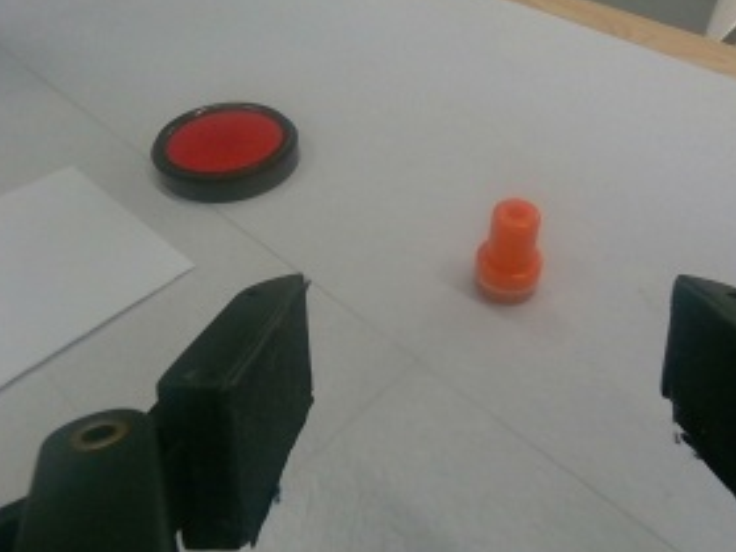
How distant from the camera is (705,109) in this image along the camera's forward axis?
1.042 feet

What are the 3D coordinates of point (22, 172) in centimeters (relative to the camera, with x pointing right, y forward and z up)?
(-16.8, 30.2, 5.0)

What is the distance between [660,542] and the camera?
0.514 feet

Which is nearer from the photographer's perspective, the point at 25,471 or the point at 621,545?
the point at 621,545

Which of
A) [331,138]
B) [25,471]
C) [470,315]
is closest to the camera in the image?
[25,471]

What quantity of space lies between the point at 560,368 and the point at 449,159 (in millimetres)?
134

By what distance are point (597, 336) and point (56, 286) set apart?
0.214 metres

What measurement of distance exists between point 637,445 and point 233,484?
0.496ft

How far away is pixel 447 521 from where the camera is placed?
0.547 ft

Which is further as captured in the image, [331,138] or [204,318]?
[331,138]

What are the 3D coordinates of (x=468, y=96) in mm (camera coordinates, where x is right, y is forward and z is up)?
(60, 338, 107)

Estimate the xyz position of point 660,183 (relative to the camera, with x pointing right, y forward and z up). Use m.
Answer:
(0.146, 0.270, 0.046)

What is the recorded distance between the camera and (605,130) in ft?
1.003

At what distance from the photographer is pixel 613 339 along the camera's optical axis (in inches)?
8.17

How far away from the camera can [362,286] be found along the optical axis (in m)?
0.234

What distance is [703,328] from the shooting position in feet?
0.275

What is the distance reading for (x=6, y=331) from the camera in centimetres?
22.9

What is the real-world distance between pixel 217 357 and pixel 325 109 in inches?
10.91

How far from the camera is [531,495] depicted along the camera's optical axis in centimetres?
17.0

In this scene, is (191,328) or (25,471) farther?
(191,328)

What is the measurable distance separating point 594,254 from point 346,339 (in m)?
0.113

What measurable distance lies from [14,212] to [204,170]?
0.087 m

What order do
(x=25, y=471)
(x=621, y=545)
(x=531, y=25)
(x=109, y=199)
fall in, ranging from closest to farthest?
1. (x=621, y=545)
2. (x=25, y=471)
3. (x=109, y=199)
4. (x=531, y=25)
